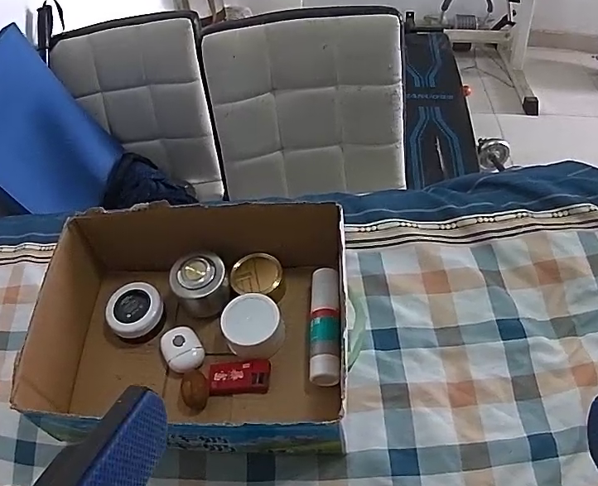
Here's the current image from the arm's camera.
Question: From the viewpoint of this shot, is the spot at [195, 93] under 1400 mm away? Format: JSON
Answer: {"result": true}

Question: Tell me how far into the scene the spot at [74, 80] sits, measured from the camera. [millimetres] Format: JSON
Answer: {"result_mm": 1059}

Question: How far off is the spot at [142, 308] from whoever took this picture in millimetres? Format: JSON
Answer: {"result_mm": 588}

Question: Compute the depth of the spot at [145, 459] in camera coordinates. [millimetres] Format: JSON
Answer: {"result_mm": 101}

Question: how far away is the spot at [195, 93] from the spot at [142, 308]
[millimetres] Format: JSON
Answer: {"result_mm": 620}

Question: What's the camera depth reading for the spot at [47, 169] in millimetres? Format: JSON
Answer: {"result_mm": 956}

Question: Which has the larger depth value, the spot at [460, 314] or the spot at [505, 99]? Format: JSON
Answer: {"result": "spot at [505, 99]"}

